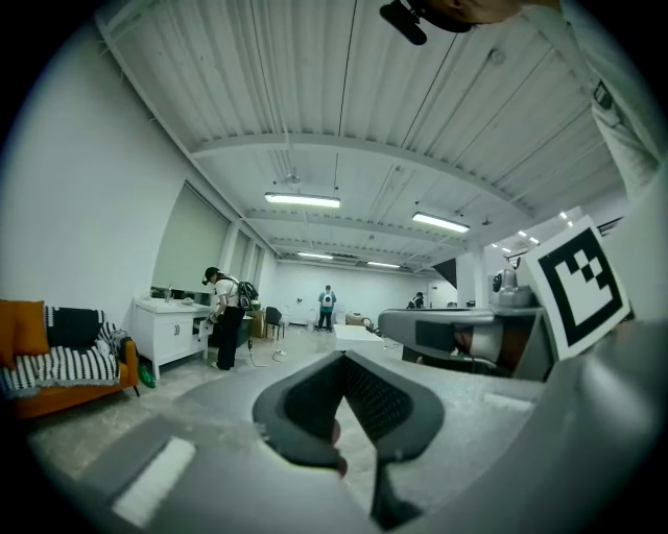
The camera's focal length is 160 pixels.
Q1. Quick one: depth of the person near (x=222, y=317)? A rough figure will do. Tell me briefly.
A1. That's 1.7 m.

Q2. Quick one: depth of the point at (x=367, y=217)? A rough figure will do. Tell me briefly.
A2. That's 3.0 m.

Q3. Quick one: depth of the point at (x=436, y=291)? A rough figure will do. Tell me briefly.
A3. That's 5.1 m.

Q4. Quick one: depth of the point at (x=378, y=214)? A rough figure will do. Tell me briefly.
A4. That's 2.8 m.

